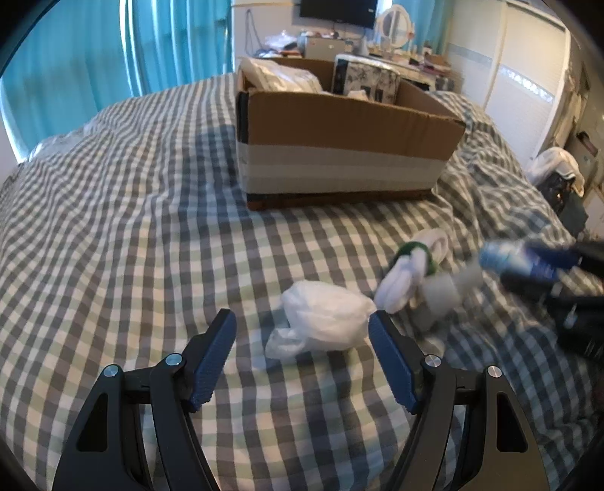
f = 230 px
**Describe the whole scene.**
A gripper with two dark fingers points at a small bundle of white plastic on a bed with a checked cover. A cardboard box with things in it sits further back on the bed, and a second gripper holding something blue and white comes in from the right. Behind the bed are bright blue curtains, a cluttered table with a mirror, a dark screen and white sliding doors.

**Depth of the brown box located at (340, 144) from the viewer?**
Looks like 16.2 cm.

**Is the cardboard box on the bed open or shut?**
The cardboard box is open at the top.

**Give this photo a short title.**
Robot gripper over a bed

